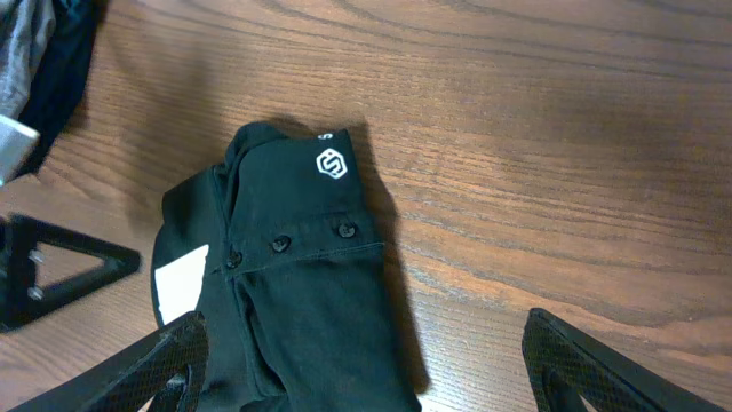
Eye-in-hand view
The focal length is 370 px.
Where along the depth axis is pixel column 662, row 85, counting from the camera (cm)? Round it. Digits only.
26
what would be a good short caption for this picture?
dark folded garment on a wooden surface
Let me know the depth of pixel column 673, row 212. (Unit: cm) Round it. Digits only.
25
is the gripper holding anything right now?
no, its fingers don't seem to be gripping anything.
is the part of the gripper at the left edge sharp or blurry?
a bit blurry
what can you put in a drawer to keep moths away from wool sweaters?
cedar blocks or lavender sachets
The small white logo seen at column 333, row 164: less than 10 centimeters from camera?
no
